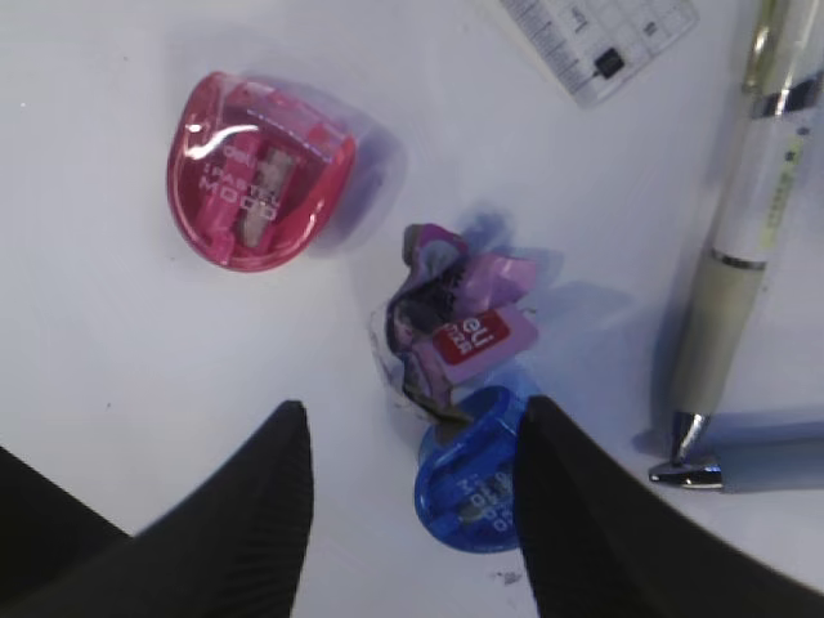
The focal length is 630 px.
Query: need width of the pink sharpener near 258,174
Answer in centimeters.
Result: 3.8 cm
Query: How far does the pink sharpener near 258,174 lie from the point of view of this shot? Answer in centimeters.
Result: 13.8 cm
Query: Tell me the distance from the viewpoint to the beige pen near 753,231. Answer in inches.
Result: 5.5 in
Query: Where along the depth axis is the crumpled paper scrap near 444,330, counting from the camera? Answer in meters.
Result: 0.135 m
